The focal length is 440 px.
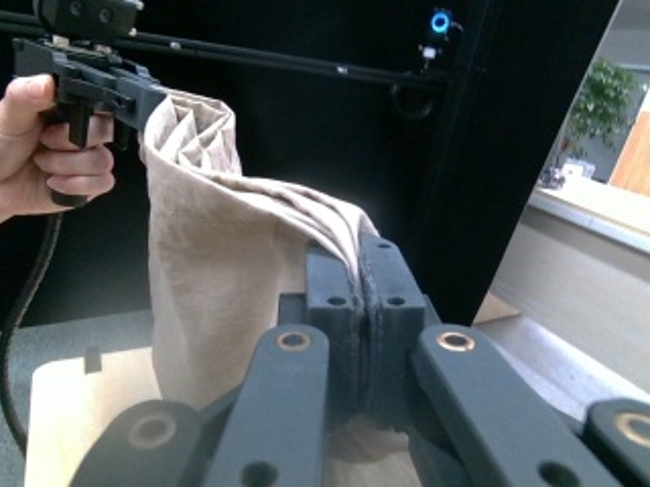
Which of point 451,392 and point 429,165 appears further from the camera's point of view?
point 429,165

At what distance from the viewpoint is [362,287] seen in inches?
3.70

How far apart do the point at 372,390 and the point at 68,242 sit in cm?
149.6

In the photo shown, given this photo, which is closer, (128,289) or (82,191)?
(82,191)

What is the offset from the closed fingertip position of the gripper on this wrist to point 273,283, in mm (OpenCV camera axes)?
(-20, 6, 20)

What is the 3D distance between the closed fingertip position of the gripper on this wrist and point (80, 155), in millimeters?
257

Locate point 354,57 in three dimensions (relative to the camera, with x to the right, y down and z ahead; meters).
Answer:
(0.093, -0.589, 1.399)

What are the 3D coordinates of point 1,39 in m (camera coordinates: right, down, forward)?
(-0.756, -0.477, 0.992)

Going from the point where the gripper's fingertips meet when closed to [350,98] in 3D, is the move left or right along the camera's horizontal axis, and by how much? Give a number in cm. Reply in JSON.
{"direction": "right", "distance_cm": 7.8}

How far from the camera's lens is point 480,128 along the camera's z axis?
58.19 inches

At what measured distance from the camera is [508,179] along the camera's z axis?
1.436m

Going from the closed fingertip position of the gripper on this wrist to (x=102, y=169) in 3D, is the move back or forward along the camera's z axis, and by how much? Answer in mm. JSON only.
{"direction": "forward", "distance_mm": 192}

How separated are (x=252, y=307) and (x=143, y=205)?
1.389 metres

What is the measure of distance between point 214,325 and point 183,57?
3.936 feet

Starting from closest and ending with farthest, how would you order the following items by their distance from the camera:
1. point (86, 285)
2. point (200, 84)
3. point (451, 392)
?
point (451, 392) → point (200, 84) → point (86, 285)

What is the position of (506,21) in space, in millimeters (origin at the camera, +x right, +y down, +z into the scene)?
(547, -671, 1342)

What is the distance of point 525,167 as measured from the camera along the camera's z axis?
1.387 meters

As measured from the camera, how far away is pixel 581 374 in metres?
1.898

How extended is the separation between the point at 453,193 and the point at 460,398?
1615 mm

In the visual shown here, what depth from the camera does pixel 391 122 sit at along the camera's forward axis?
61.30 inches

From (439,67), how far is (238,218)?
1.534m

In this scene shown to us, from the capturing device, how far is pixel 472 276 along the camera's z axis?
160.6 cm

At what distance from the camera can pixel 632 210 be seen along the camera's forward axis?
1.710 metres

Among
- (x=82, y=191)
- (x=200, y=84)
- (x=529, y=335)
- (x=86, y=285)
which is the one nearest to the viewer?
(x=82, y=191)

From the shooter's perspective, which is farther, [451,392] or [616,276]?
[616,276]

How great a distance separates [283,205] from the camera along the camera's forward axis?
0.403ft

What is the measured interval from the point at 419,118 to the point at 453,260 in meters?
0.530
